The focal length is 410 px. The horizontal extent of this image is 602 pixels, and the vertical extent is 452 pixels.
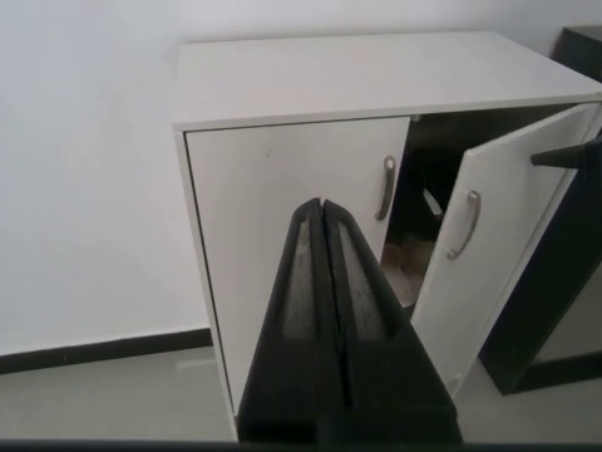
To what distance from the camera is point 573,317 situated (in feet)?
2.98

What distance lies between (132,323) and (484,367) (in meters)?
0.98

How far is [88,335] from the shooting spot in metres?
1.04

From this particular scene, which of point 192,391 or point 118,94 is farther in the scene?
point 192,391

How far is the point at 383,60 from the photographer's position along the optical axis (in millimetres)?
610

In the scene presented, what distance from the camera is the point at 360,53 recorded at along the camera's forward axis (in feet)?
2.09

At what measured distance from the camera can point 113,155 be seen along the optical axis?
750 millimetres

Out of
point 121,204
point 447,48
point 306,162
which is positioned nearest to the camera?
point 306,162

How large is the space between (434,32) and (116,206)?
691mm

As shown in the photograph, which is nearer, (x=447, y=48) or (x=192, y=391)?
(x=447, y=48)

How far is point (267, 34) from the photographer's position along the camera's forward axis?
26.71 inches

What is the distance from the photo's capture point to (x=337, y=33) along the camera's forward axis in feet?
2.31

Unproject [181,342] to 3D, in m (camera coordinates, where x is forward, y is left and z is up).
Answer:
(1.111, 0.329, -0.319)

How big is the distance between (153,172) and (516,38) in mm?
738

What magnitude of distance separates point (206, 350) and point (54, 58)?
2.619 ft

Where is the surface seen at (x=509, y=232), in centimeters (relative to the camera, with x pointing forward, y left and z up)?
(65.6, -33.1, -1.1)

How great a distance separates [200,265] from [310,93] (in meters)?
0.27

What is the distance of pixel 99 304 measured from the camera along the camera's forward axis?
0.98m

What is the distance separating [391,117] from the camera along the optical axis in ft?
1.63

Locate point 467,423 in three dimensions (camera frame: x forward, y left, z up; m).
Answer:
(1.033, -0.419, -0.499)

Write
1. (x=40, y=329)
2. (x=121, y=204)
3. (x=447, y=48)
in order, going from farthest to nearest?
(x=40, y=329) → (x=121, y=204) → (x=447, y=48)

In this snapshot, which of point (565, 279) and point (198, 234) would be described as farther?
point (565, 279)

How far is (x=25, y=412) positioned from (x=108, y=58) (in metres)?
0.89
